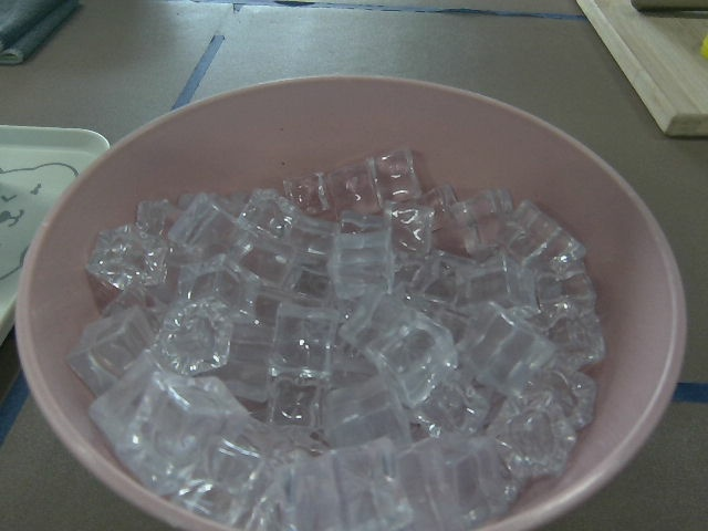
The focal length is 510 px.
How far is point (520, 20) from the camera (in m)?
0.49
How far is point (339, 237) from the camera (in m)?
0.22
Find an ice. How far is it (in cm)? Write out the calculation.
Position in the image: (128, 254)
Edges: (96, 244), (165, 272)
Size in the image = √((165 - 96)² + (272 - 244)²) = 74 px
Physical size ≈ 2.6 cm
Distance from the camera = focal length · physical size / size in the image = 510 · 2.6 / 74 = 17.9 cm
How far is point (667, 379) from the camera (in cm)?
13.8
